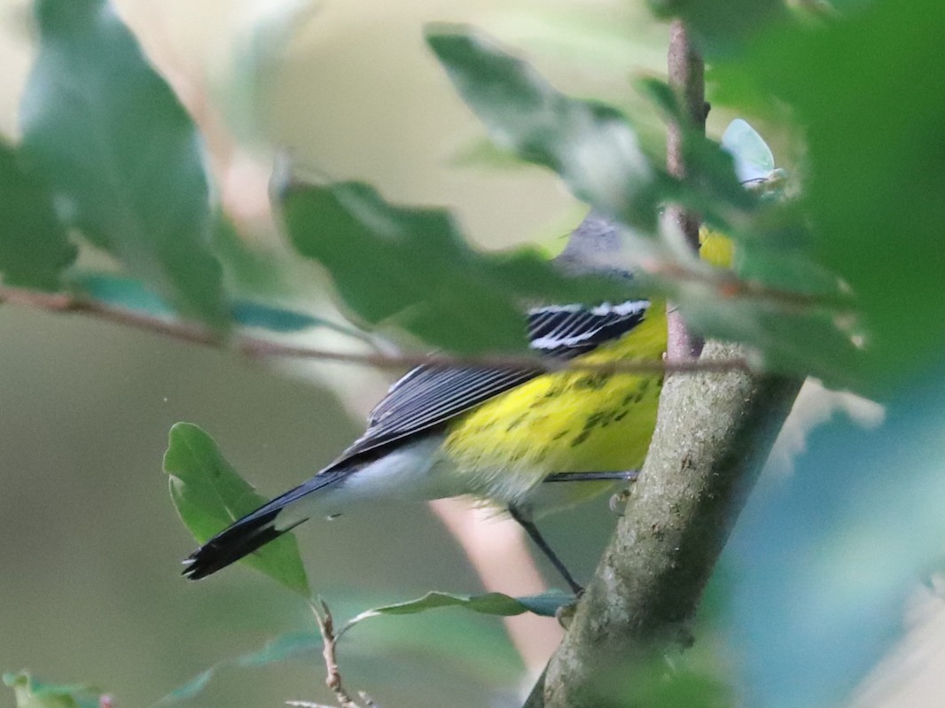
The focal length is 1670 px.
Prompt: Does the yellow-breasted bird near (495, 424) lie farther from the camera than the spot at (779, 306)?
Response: Yes

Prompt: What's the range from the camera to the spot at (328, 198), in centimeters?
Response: Along the camera's viewing axis, the spot at (328, 198) is 13.0 cm out.

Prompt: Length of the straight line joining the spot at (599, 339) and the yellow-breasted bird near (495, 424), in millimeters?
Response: Measured point to point, the spot at (599, 339) and the yellow-breasted bird near (495, 424) are 24 mm apart.

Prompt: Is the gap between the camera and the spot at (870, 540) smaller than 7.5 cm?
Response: No

